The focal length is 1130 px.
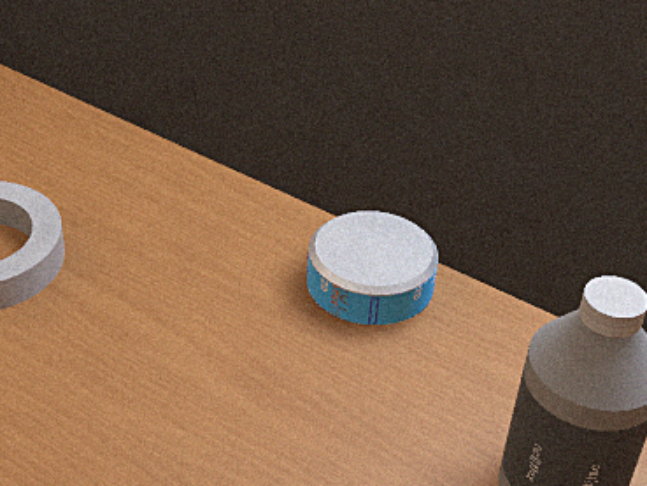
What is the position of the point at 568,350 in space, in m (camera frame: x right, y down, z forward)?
(0.119, 0.052, 0.562)

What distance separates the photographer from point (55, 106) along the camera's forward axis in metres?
0.92

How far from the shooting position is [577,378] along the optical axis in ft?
1.83

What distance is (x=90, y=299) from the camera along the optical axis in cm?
74.1

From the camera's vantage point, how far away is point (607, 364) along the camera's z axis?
0.55 meters

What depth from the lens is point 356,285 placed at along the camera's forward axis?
0.71 metres

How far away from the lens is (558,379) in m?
0.56

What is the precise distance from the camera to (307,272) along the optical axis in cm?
75.2

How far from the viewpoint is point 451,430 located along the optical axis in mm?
671

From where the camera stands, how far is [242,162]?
1.11 m
